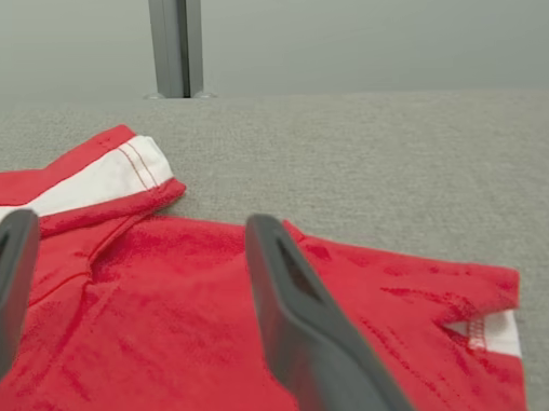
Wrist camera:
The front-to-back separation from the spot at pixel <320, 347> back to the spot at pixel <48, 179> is 170 millimetres.
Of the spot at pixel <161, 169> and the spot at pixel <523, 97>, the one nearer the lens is the spot at pixel <161, 169>.
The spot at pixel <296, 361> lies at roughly 83 millimetres from the camera.
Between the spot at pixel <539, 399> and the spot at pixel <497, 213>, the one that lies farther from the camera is the spot at pixel <497, 213>.
